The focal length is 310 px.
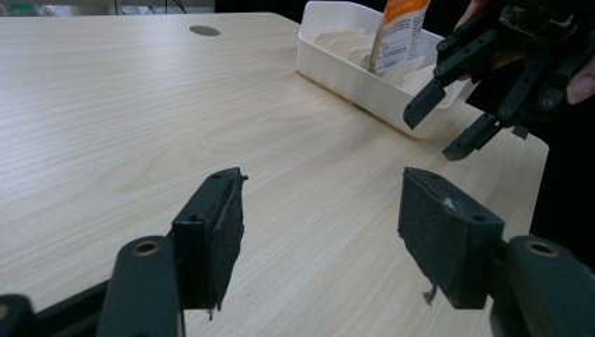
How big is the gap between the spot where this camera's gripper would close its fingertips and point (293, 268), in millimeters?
102

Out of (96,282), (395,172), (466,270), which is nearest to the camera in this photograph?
(466,270)

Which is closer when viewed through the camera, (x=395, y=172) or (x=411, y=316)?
(x=411, y=316)

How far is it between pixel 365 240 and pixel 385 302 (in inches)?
1.88

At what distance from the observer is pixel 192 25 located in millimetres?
511

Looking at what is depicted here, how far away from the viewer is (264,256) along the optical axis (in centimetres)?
19.9

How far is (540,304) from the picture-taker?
0.165 ft

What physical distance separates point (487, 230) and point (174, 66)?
39.4 centimetres

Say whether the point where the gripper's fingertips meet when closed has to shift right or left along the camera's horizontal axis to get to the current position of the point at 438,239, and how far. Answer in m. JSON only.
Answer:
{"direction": "right", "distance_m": 0.027}

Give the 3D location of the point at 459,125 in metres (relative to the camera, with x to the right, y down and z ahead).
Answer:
(0.233, -0.062, 0.436)

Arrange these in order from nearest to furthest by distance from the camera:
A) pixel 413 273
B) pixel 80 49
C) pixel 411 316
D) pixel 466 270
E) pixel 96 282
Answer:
pixel 466 270
pixel 96 282
pixel 411 316
pixel 413 273
pixel 80 49

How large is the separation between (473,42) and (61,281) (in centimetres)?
32.5

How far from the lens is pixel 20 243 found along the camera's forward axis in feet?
0.556

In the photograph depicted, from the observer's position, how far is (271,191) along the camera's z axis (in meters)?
0.246

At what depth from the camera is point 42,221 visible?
0.182 m

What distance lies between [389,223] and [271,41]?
416mm

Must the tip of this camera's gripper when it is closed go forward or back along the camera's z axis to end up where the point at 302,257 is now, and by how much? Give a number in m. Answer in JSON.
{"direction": "forward", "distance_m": 0.091}

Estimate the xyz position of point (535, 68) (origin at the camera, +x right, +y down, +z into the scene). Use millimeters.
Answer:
(173, -73, 220)

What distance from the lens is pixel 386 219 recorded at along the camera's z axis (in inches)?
9.93

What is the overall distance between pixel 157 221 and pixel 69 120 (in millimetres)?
140

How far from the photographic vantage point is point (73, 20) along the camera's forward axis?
1.375ft

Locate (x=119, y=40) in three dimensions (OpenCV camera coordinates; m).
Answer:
(-0.237, -0.172, 0.403)

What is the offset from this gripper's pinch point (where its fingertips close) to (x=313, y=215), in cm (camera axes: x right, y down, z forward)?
(0.3, 2.9, 12.3)

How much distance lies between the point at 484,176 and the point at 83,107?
1.377 feet

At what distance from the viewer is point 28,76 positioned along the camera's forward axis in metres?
0.293

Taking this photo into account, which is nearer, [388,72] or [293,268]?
[293,268]

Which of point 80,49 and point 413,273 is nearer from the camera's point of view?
point 413,273
